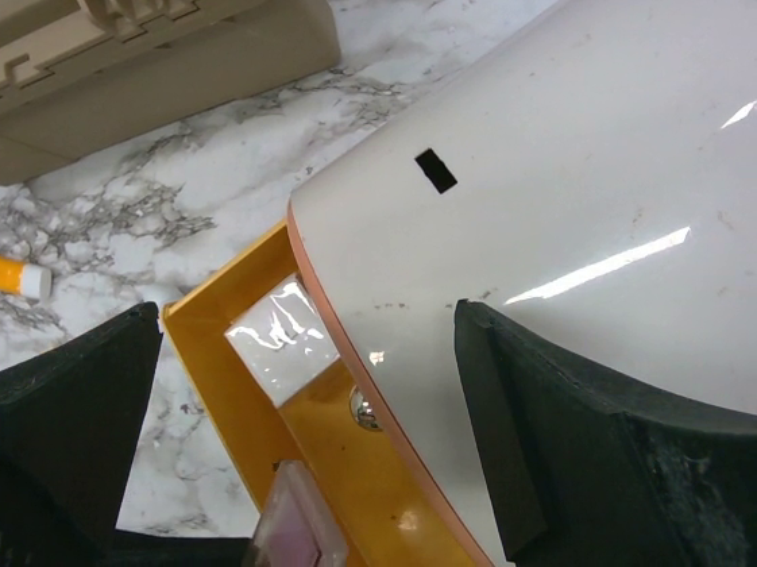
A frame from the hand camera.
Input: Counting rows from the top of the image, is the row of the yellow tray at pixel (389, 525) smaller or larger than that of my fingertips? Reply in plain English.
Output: The row number is larger for the yellow tray at pixel (389, 525).
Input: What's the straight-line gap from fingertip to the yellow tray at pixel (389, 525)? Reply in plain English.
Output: It's 22.5 cm.
